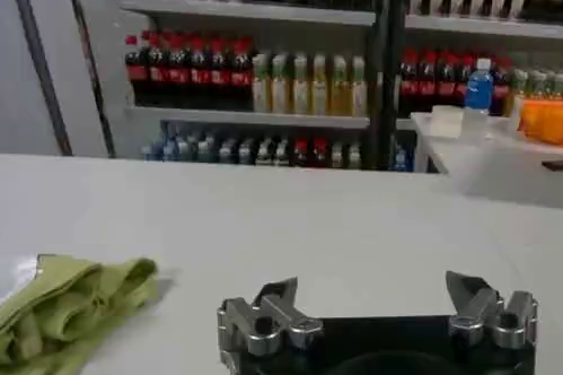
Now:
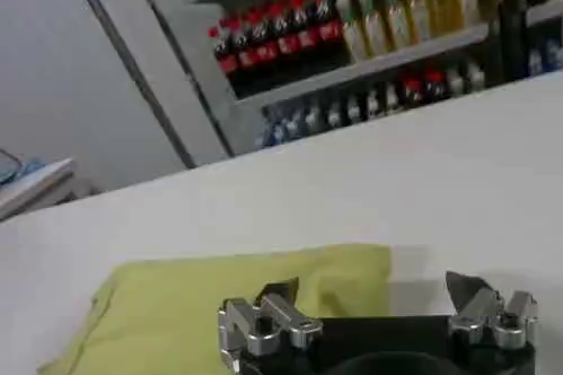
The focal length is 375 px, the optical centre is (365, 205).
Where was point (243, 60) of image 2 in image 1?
[152, 74]
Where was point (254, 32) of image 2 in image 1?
[171, 54]
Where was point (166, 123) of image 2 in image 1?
[52, 100]
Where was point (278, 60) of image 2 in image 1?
[186, 85]
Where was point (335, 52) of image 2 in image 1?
[241, 97]
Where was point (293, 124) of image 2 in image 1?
[186, 145]
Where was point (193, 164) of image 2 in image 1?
[71, 151]
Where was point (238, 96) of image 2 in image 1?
[137, 103]
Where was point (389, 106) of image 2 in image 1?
[277, 157]
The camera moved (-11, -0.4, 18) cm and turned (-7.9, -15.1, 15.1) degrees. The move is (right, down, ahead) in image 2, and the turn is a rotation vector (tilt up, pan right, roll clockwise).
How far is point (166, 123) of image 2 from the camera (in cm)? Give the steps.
Same point in image 1: (52, 100)
Lens distortion: small
With the camera's turn undone = (52, 100) rotated by (7.9, 15.1, -15.1) degrees = (166, 128)
Disparity in y = 128 − 123 = 5 px, too small to triangulate
Depth ≈ 200.4 cm
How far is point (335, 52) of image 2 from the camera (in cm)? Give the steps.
Same point in image 1: (241, 97)
Lens distortion: small
With the camera's turn undone = (241, 97) rotated by (7.9, 15.1, -15.1) degrees = (310, 71)
Disparity in x = 310 − 335 = -25 px
Pixels from centre = 310 − 365 = -55 px
Depth = (focal length × move right − pixels from centre × move ahead) / disparity = (375 × (-11) − (-55) × 18) / (-25) = (-4125 − (-990)) / (-25) = -3135 / (-25) = 125.4 cm
